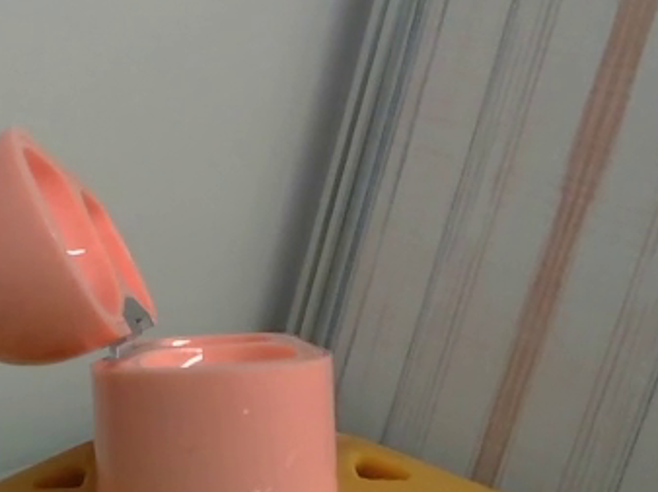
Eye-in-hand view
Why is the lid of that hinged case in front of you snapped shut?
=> It isn't shut; the lid is tipped back on its hinge, so the case is open.
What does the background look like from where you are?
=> There's a plain grey-white area on the left and a pale surface with slanting grey and reddish-brown stripes on the right.
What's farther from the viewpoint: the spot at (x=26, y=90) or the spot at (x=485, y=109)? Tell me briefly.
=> Farther: the spot at (x=485, y=109)
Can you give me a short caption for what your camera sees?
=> A glossy salmon-pink case with its hinged lid open, in front of a pale backdrop with stripes on one side.
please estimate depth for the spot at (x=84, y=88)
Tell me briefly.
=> Its depth is about 656 millimeters.
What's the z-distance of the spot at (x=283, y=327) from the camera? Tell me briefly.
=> The depth is 1059 millimeters.
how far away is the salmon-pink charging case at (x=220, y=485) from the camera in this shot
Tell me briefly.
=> It's roughly 62 millimeters from the lens.
